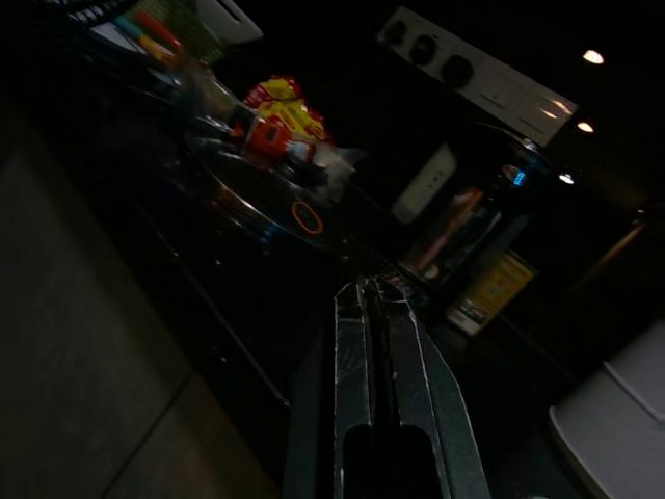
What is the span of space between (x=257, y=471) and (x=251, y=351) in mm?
88

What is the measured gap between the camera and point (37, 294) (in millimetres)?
429

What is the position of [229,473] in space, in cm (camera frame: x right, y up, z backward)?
(-7.6, -16.8, -30.1)

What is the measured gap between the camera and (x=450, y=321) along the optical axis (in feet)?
2.15

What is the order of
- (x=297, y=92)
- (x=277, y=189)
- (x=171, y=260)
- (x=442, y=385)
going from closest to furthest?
(x=442, y=385) → (x=171, y=260) → (x=277, y=189) → (x=297, y=92)

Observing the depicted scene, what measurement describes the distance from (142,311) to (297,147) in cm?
33.4

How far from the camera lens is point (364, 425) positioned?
6.4 cm

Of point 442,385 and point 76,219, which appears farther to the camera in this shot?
point 76,219

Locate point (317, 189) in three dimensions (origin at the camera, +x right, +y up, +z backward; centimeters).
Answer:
(-2.7, 8.0, -67.4)

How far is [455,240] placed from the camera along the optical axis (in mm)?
535

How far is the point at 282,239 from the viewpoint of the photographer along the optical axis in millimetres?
465

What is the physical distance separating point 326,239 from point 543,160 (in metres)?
0.27

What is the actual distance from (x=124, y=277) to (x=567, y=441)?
526 millimetres

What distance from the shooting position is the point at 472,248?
0.54 m

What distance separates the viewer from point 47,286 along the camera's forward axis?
42.2 cm

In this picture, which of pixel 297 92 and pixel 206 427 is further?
pixel 297 92

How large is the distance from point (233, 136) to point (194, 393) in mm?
357

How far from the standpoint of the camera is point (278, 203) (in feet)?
1.67

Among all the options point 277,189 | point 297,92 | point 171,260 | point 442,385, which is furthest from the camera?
point 297,92

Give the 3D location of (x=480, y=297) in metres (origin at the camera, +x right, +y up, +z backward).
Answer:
(0.225, -0.089, -0.648)

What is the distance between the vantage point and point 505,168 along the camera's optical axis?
482 mm

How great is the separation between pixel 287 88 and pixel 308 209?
27.2 cm

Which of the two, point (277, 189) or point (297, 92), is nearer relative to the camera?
point (277, 189)
